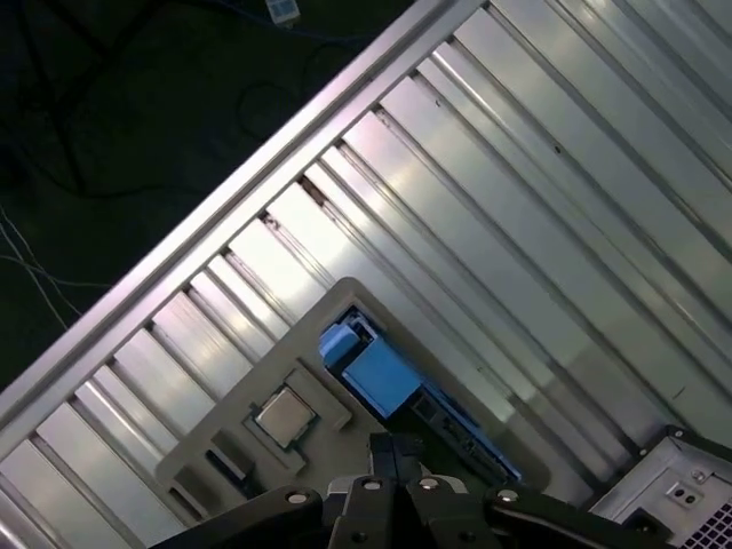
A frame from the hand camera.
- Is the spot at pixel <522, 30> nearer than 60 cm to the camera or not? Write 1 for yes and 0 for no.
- 1
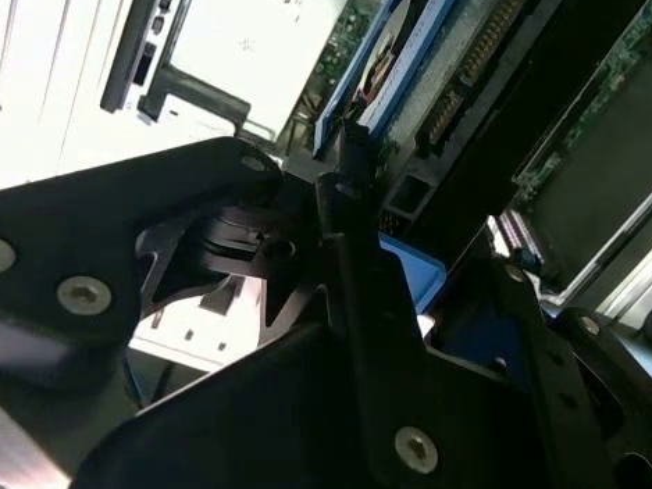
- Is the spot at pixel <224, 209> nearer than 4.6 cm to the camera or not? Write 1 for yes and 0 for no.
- 0
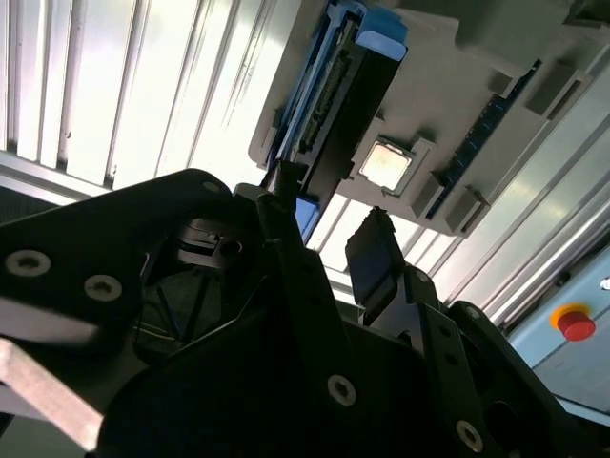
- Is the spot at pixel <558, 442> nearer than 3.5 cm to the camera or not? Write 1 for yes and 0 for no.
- 0
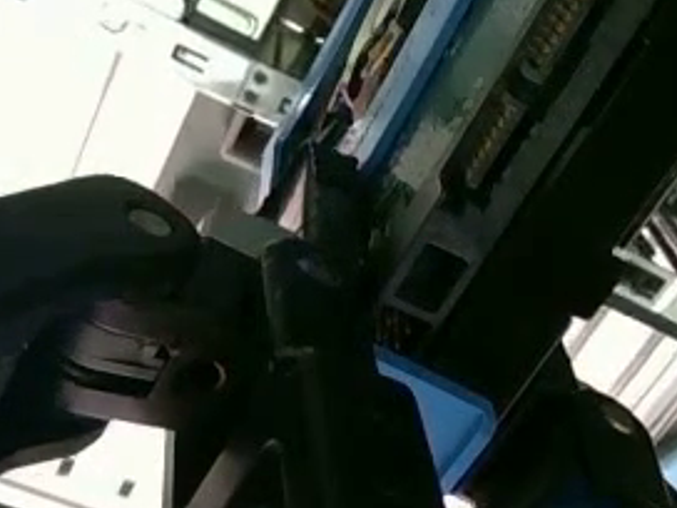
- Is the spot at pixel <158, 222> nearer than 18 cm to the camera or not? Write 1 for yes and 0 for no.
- 1
